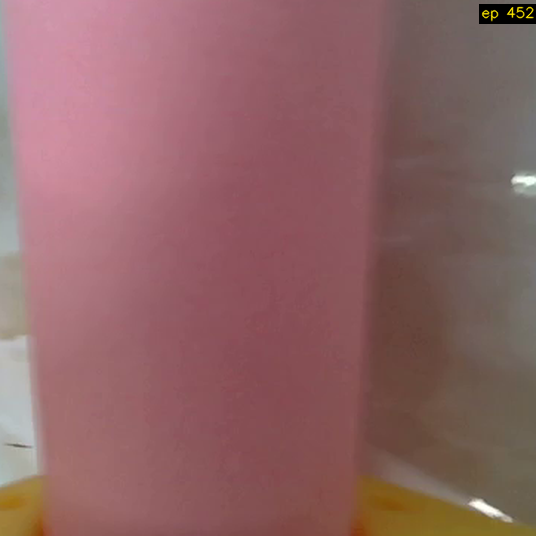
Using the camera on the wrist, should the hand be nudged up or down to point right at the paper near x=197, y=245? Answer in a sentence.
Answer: Shift up.
